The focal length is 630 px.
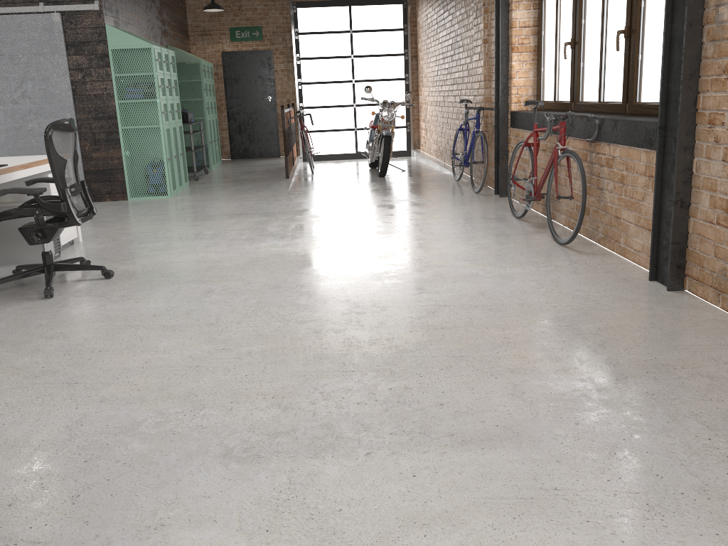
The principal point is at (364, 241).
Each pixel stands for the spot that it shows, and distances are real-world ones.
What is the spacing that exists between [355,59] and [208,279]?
9225 mm

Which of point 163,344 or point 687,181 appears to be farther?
point 687,181

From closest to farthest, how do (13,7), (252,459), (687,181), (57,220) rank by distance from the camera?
1. (252,459)
2. (687,181)
3. (57,220)
4. (13,7)

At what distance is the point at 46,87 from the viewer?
746 cm

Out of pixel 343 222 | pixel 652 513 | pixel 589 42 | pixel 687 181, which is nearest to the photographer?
pixel 652 513

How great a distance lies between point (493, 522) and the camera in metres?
1.71

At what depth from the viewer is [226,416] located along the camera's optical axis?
2343mm

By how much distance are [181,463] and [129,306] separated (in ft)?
6.06

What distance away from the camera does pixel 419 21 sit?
11954mm

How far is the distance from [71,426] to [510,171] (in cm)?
455

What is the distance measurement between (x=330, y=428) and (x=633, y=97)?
3.47 meters

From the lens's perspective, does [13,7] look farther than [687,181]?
Yes

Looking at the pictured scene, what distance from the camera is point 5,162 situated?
4758 mm

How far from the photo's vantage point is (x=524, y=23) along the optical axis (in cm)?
634

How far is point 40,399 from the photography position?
256 centimetres

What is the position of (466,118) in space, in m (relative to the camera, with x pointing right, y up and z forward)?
(1.13, 1.35, 6.95)

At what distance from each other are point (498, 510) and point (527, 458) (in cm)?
29

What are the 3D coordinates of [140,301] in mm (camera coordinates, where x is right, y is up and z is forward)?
(-1338, -363, 3769)

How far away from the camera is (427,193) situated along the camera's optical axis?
7305 millimetres

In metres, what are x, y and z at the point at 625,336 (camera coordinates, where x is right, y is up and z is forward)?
(1.21, -0.44, 2.92)

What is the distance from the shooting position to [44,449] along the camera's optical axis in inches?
85.6

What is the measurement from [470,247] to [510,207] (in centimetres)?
131

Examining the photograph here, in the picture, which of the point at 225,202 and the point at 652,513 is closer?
the point at 652,513
